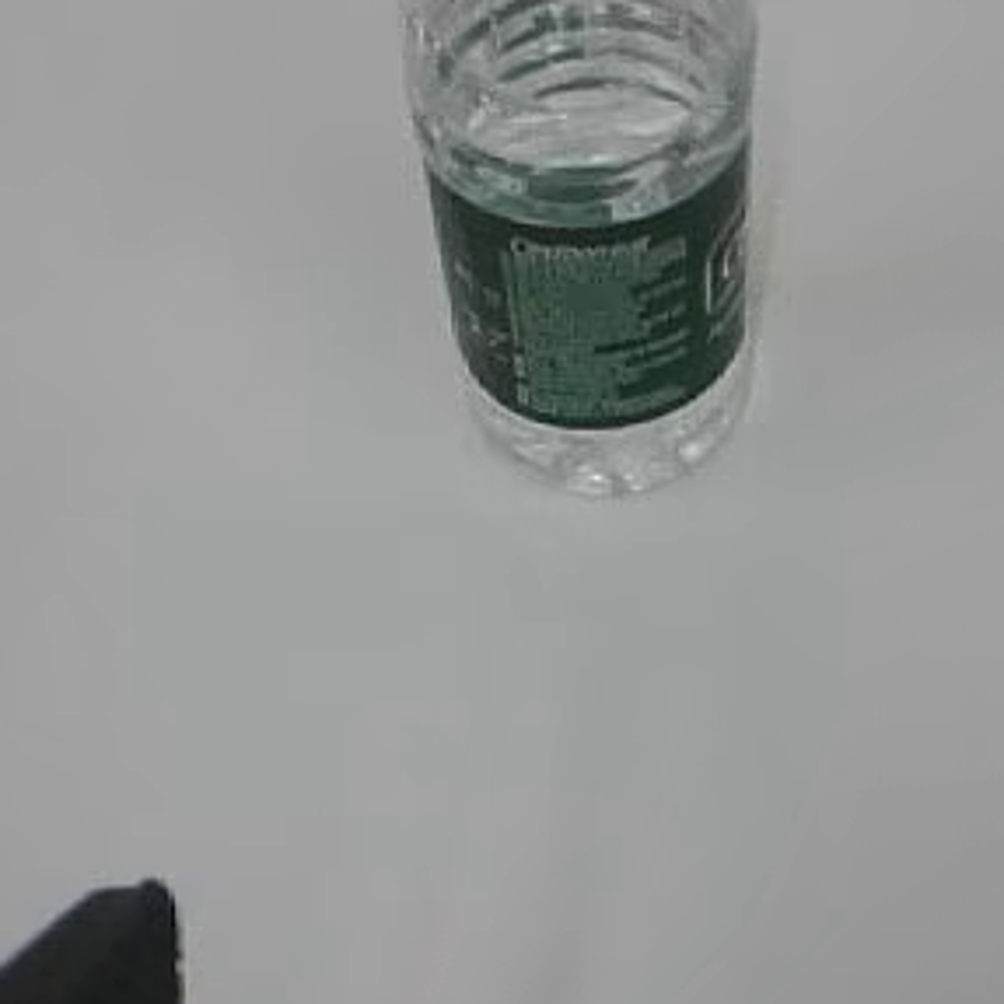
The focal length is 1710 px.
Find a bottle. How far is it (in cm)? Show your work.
Position in the image: (578, 155)
Endpoints: (418, 150), (753, 150)
Apparent span = 753 − 418 = 335 px
True span ≈ 5.6 cm
Depth = focal length × true span / apparent span = 1710 × 5.6 / 335 = 28.6 cm
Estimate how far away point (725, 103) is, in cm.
28.1
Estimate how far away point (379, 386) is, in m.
0.366
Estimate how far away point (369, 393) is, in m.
0.365
